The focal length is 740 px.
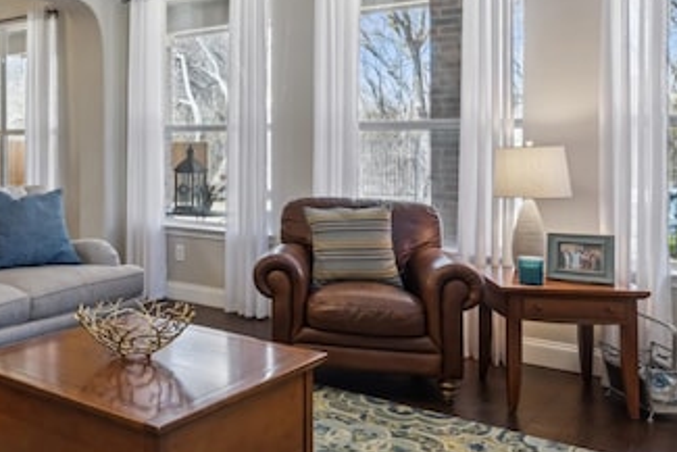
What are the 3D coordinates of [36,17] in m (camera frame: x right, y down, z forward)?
(-2.68, -1.85, 6.11)

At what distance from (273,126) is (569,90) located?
1880 millimetres

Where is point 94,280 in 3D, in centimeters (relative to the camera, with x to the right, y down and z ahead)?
(-135, 30, 395)

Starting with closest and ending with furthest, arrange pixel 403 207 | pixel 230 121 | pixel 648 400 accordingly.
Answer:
pixel 648 400 < pixel 403 207 < pixel 230 121

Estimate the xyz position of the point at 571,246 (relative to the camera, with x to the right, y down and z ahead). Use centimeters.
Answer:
(109, 9, 374)

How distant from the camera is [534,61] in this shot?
13.7ft

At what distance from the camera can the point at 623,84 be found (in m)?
3.85

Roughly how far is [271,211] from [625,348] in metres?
2.34

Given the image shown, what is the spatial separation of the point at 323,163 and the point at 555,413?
1971mm

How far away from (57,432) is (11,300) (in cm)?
141

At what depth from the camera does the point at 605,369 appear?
3942 millimetres

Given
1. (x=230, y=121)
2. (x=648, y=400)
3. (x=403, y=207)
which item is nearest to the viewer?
(x=648, y=400)

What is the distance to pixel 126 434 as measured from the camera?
2114 mm

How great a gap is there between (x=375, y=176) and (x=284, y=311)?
141 centimetres

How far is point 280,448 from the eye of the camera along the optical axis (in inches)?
102

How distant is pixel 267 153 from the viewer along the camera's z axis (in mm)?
4979

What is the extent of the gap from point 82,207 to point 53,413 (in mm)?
3720

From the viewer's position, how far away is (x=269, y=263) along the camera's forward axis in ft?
12.4

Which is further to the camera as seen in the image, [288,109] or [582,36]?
[288,109]

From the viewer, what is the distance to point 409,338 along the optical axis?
362cm

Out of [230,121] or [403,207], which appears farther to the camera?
[230,121]

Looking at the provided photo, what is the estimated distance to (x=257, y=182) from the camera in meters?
4.97

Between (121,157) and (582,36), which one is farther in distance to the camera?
(121,157)
